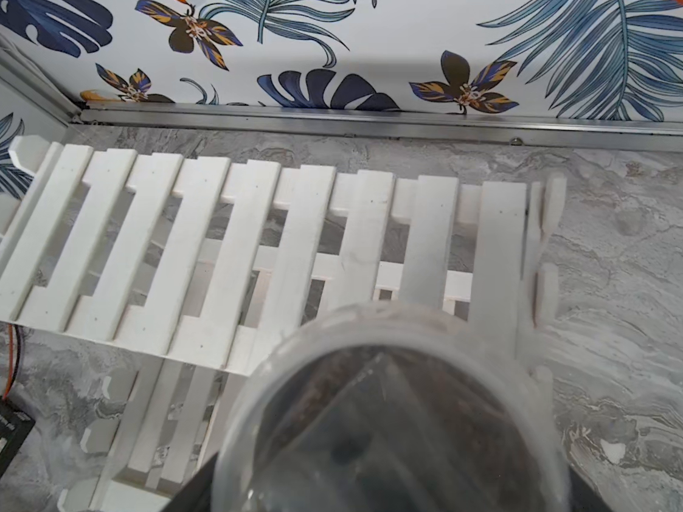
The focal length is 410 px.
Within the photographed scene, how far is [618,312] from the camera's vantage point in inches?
15.48

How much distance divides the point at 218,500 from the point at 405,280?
0.119 m

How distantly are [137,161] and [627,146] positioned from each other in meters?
0.510

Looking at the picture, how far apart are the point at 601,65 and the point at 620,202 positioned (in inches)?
5.59

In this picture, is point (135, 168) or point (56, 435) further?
point (56, 435)

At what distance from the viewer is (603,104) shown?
17.89 inches

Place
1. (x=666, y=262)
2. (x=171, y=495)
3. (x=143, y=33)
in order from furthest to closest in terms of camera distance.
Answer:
(x=143, y=33) > (x=666, y=262) > (x=171, y=495)

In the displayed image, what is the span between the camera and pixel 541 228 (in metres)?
0.173

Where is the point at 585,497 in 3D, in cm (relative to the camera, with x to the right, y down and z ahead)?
(4.6, 4.3, 7.4)

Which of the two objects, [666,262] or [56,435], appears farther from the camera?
[56,435]

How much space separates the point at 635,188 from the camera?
0.426 m

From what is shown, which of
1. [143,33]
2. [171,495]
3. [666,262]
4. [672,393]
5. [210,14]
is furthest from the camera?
[143,33]

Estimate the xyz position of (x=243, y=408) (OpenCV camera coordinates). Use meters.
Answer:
(-0.018, 0.026, 0.080)

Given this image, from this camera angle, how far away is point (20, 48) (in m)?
0.641

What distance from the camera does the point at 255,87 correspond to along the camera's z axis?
0.593 meters

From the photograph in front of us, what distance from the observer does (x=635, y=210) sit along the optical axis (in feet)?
1.374

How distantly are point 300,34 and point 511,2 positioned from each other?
0.782 feet

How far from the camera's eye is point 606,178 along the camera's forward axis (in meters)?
0.439

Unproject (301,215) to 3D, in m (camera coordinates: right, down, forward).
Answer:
(-0.019, -0.020, 0.212)

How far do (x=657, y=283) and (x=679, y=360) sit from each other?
0.073 metres

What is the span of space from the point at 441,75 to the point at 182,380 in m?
0.410

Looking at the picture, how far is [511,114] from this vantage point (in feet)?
1.658

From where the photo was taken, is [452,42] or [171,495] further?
[452,42]
